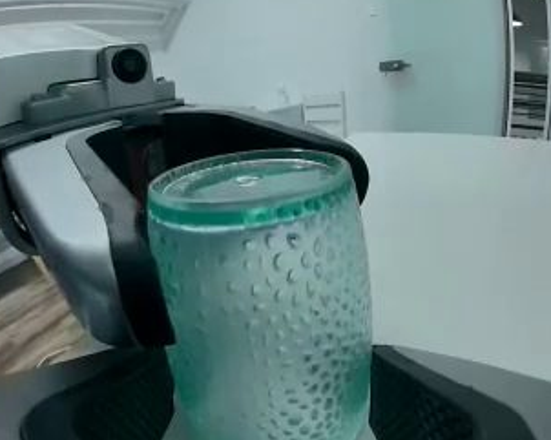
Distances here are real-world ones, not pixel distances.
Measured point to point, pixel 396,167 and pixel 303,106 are 198 cm apart.
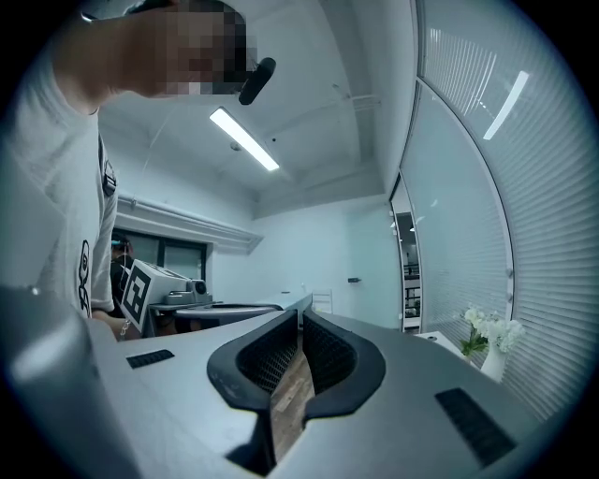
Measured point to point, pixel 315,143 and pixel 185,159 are 227 cm apart.
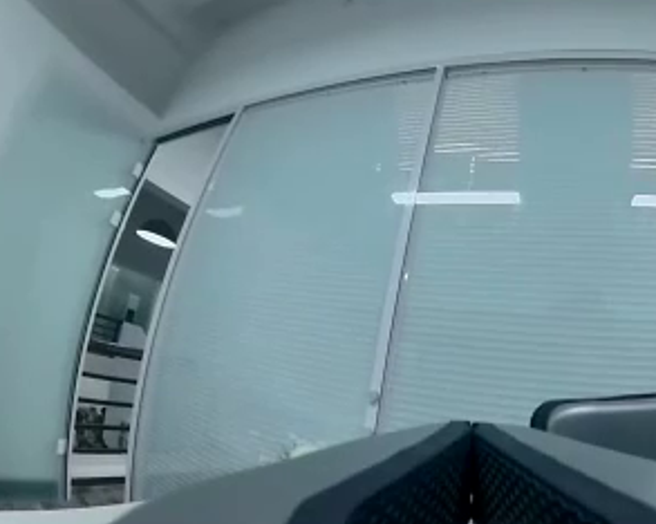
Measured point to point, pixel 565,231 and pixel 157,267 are 272 cm apart.
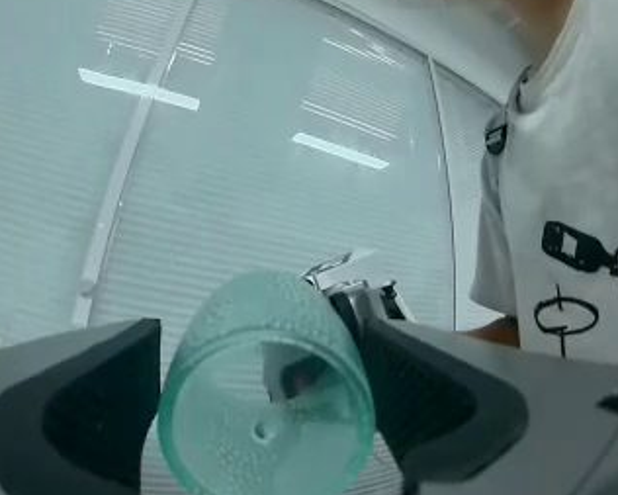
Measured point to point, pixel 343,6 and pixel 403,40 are 33 cm apart.
